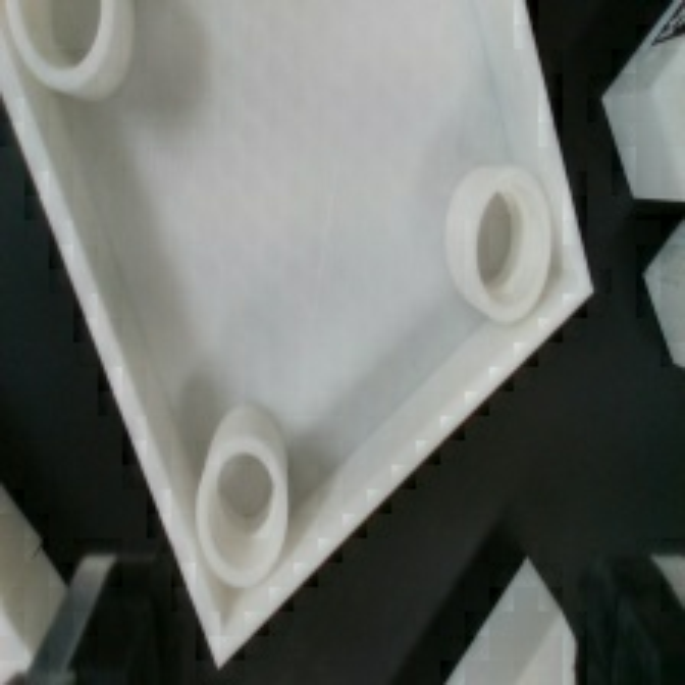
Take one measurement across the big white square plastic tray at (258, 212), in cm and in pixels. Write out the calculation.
Physical span ≈ 17.0 cm
Edge pixels: (97, 337), (560, 163)
Apparent span = √((560 − 97)² + (337 − 163)²) = 495 px
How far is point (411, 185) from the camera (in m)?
0.20
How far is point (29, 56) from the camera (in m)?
0.15
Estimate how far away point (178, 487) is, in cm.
18.2
